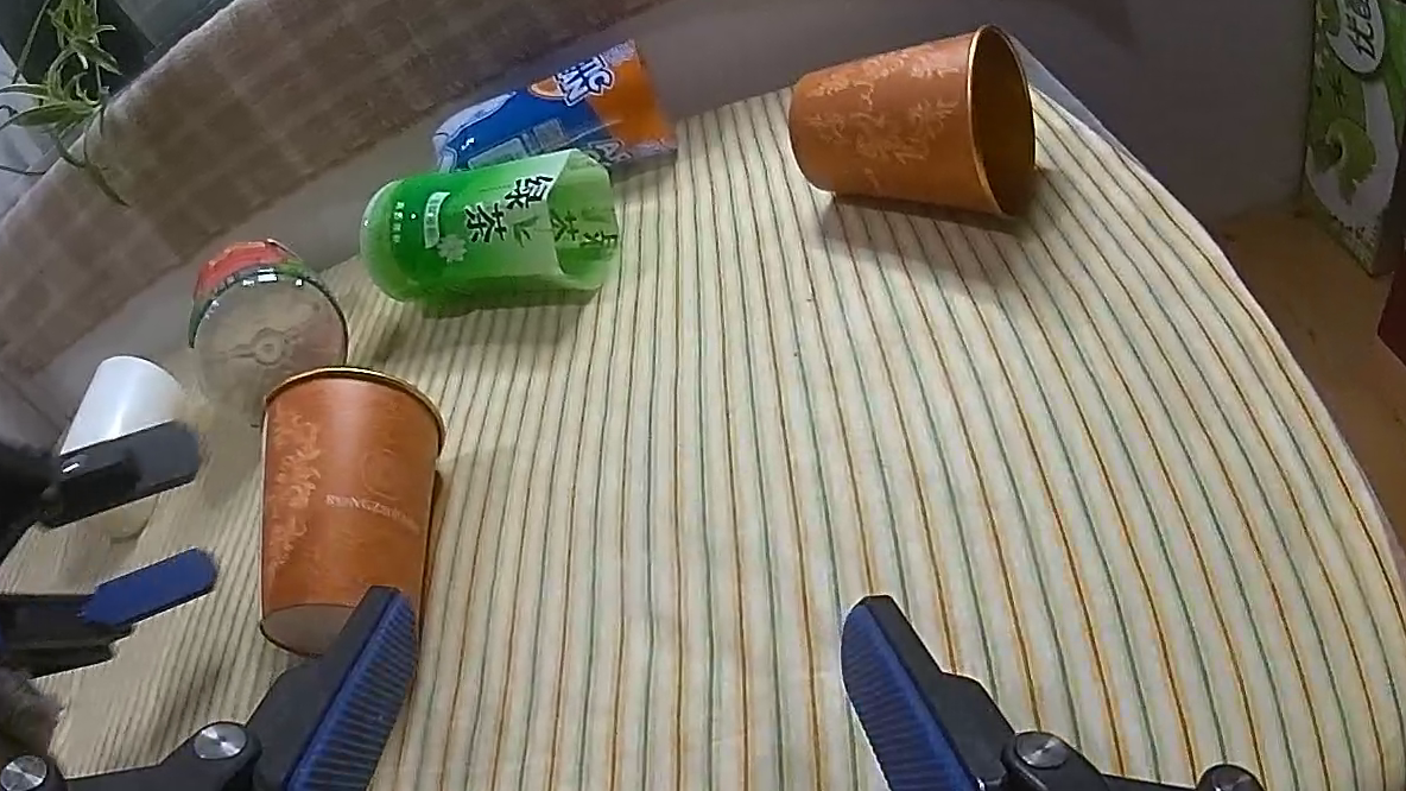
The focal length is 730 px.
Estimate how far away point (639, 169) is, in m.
0.39
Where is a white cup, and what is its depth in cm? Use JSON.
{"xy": [131, 394], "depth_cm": 38.7}
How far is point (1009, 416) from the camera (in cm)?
19.9
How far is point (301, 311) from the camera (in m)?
0.34
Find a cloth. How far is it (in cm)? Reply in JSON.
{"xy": [1047, 431], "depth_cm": 19.0}
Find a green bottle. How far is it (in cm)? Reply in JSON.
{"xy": [513, 228], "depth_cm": 30.5}
